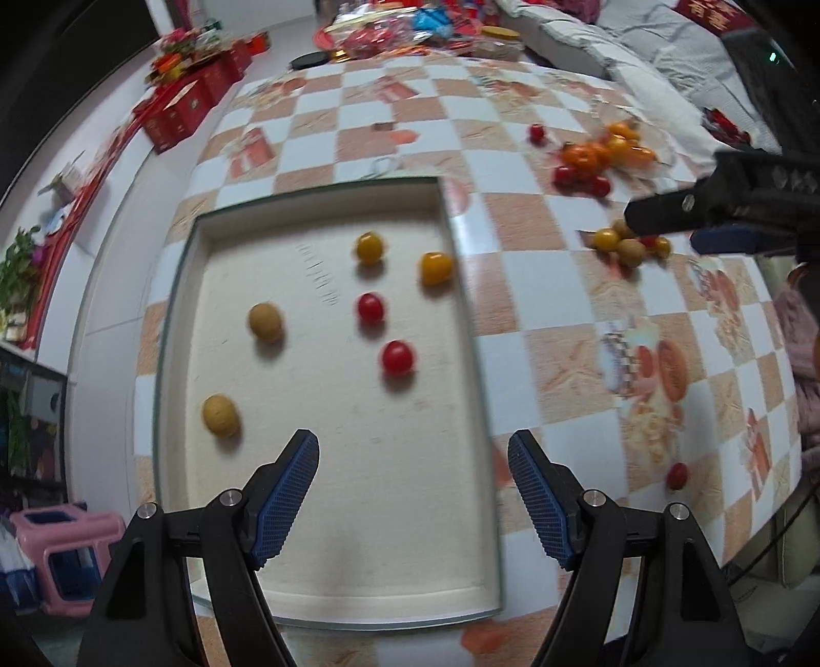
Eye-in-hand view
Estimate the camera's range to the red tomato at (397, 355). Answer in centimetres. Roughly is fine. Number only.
18

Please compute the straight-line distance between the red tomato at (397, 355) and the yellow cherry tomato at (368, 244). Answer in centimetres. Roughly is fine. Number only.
8

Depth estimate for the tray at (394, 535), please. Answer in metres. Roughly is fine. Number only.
0.17

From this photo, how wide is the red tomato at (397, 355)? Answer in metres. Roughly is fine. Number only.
0.02

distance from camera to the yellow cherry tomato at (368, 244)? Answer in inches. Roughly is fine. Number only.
8

